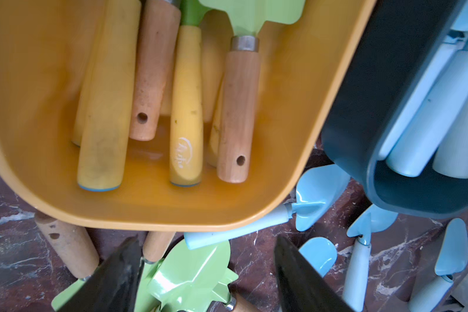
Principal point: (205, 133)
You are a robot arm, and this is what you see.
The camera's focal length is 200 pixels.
(1) what's the x/y/z offset of the wooden handle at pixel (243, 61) from the fingertips in centimetres? camera axes: x forward, y left, z up
Solution: (2.7, -2.3, 9.3)
